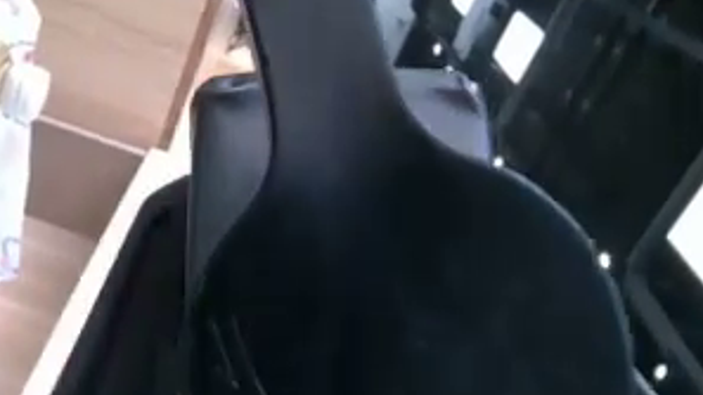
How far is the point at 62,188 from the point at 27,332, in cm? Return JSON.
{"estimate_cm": 22.6}
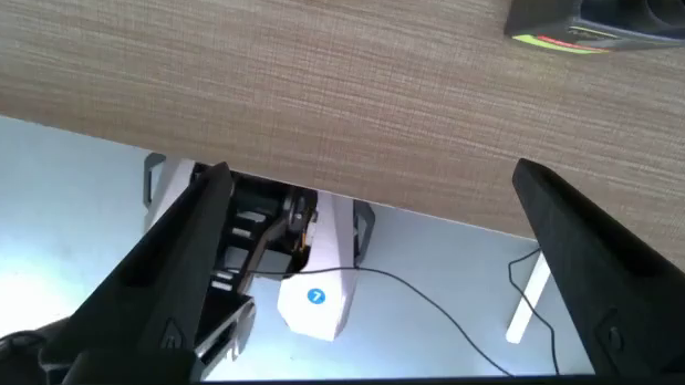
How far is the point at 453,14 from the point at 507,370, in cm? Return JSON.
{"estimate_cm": 128.5}
